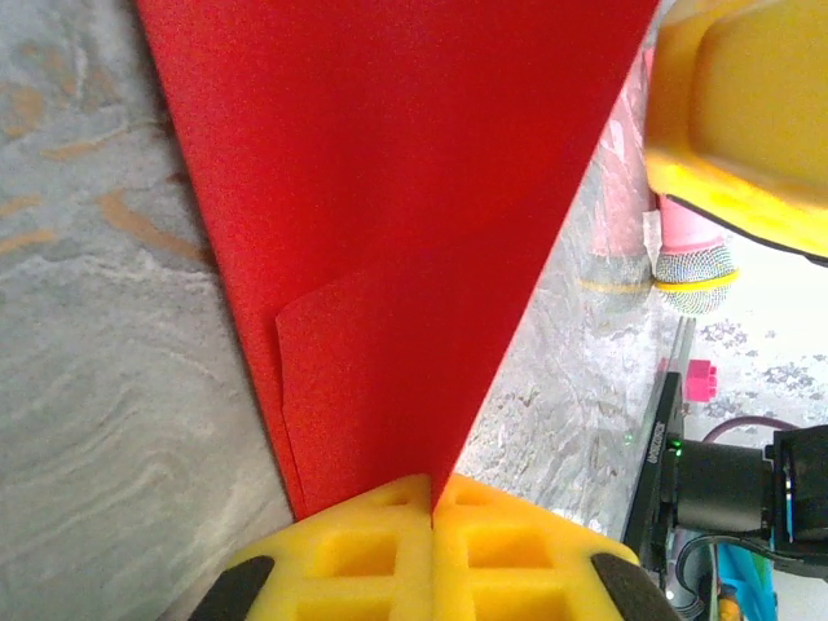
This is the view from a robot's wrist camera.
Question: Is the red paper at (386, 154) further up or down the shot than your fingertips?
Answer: The red paper at (386, 154) is further up in the shot.

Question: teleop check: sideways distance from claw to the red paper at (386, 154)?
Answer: Best guess: 0.7 centimeters to the left.

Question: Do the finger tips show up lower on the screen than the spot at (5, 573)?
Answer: No.

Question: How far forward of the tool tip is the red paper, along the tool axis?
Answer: Close to 1.7 centimeters.

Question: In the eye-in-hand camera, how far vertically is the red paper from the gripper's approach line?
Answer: Looks like 5.9 centimeters up.

